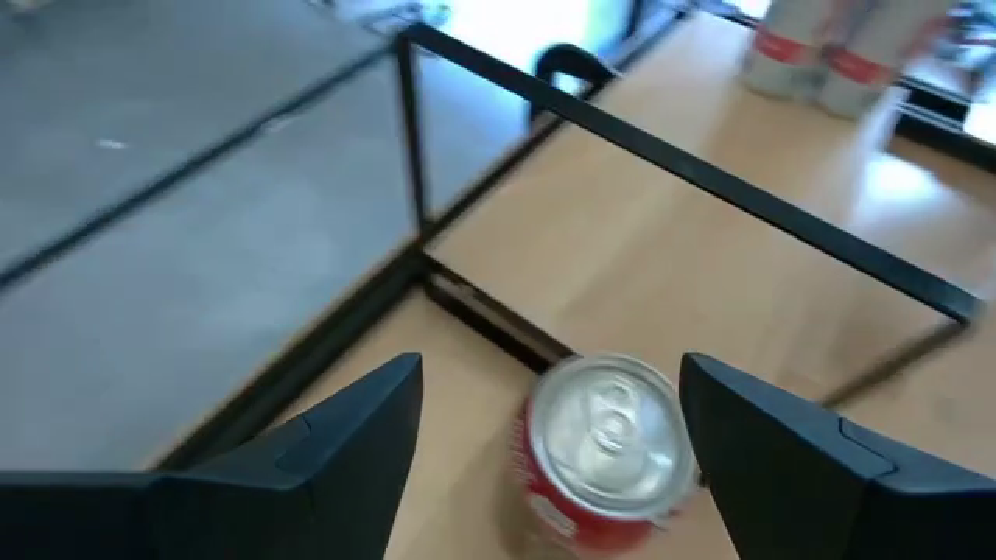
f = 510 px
Q1. how far do I still have to push forward to be even with the red can at pixel (607, 436)
A1. roughly 3.6 cm

Q2. wrist view, fingers at the red can at pixel (607, 436), up or down?
A2. down

Q3. Should the hand be moved left or right to match up with the red can at pixel (607, 436)?
A3. right

